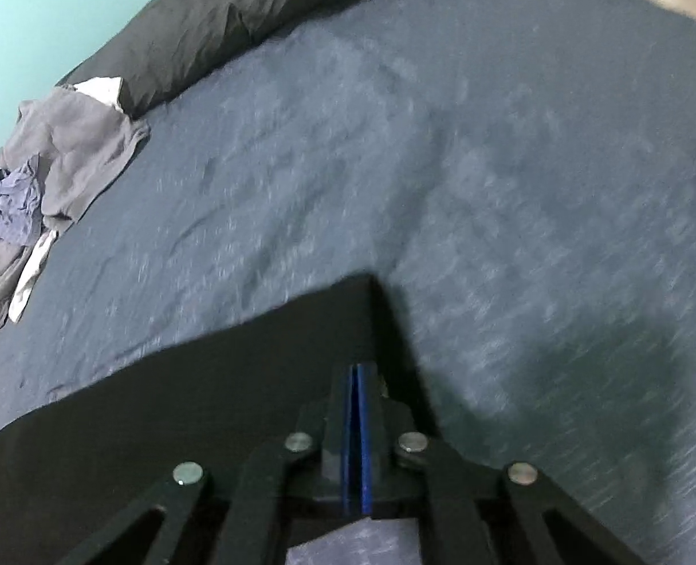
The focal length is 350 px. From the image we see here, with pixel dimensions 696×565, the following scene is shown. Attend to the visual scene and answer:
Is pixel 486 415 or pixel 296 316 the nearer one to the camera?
pixel 486 415

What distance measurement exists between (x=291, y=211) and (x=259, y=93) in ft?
0.811

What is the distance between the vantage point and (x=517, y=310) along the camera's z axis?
151 mm

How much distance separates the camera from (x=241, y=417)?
163mm

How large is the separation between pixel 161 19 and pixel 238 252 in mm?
568

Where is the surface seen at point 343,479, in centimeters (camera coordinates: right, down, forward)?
(-0.1, 4.5, 7.1)

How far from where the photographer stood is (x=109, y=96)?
0.458 metres

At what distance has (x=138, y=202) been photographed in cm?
35.7

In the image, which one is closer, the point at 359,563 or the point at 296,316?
the point at 359,563

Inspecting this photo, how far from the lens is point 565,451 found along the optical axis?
0.365 feet

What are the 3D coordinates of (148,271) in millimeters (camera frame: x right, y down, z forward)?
(-175, -10, 274)

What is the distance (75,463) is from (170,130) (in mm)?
455

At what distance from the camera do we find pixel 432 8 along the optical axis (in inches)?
14.55

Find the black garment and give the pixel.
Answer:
[170,406]

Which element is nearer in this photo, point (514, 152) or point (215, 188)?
point (514, 152)

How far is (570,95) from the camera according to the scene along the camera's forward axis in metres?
0.207

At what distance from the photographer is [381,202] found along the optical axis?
0.216 meters

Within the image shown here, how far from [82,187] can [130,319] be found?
0.359 metres
